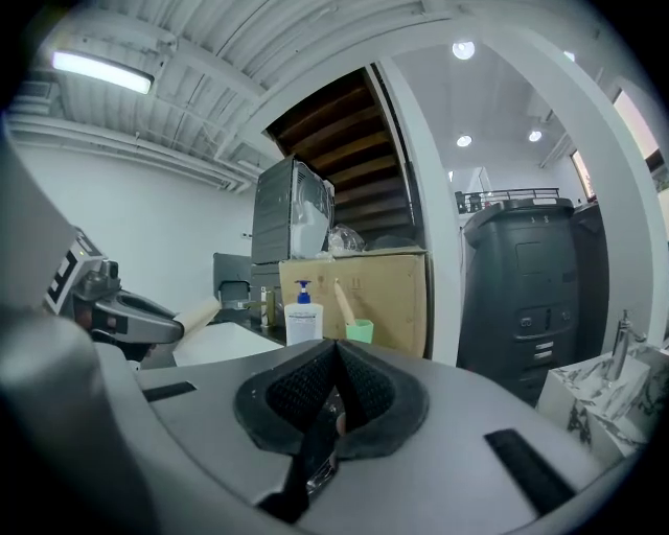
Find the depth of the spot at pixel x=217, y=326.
around 599 mm
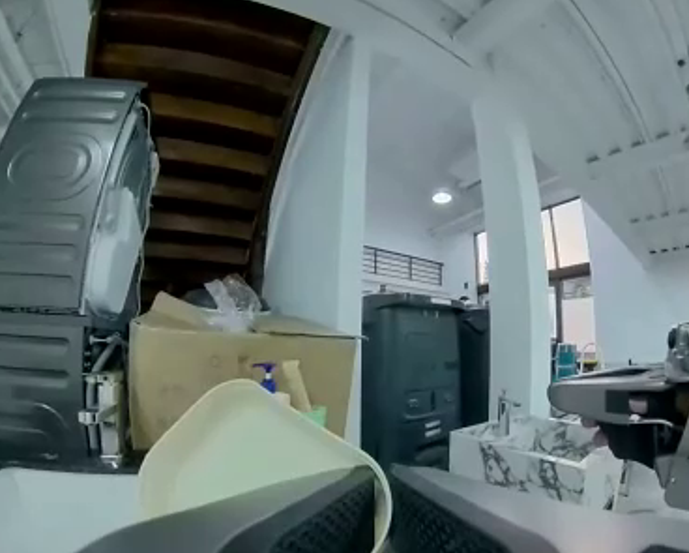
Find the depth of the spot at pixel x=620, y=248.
around 4107 mm
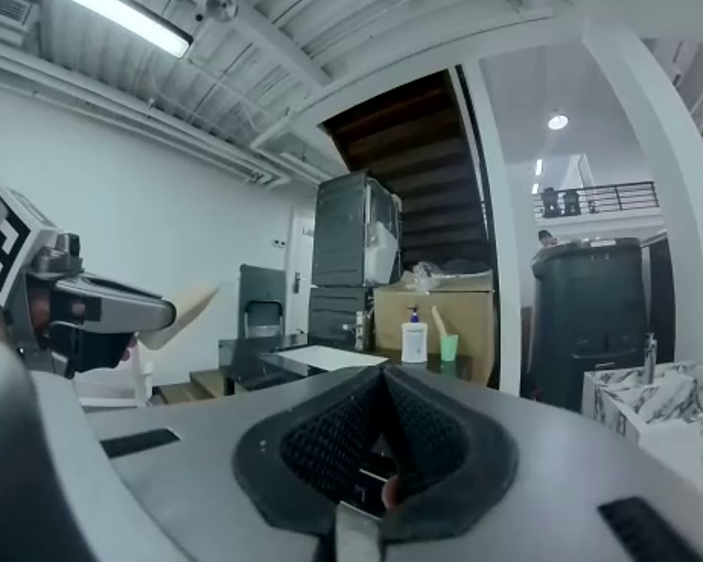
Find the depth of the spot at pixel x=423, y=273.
around 1116 mm
